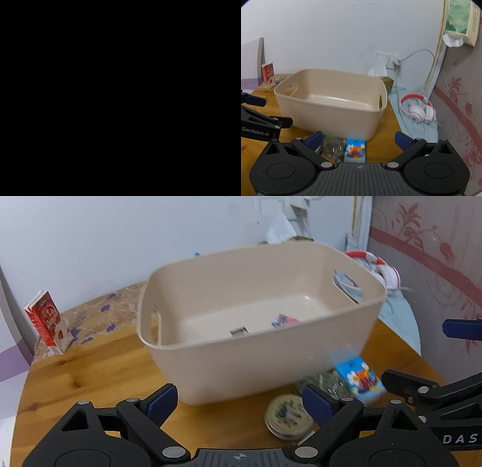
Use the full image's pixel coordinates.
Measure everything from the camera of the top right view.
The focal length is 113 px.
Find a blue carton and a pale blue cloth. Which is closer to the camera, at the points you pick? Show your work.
Blue carton: at (355, 149), depth ~ 25.4 cm
Pale blue cloth: at (421, 129), depth ~ 48.9 cm
Depths: 25.4 < 48.9
Closer: blue carton
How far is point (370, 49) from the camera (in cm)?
58.1
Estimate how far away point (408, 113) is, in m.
0.506
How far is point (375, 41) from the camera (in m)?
0.553
